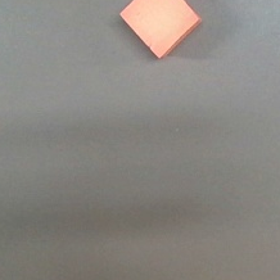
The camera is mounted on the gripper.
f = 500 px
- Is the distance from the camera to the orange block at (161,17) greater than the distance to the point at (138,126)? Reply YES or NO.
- NO
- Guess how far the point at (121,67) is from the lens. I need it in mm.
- Roughly 624 mm from the viewpoint.
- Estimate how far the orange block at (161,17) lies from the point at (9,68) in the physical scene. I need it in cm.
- ~21.4 cm
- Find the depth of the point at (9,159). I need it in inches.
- Somewhere near 26.8 in.
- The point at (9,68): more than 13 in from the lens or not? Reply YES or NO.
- YES
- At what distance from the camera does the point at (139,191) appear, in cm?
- Looks like 65.2 cm.
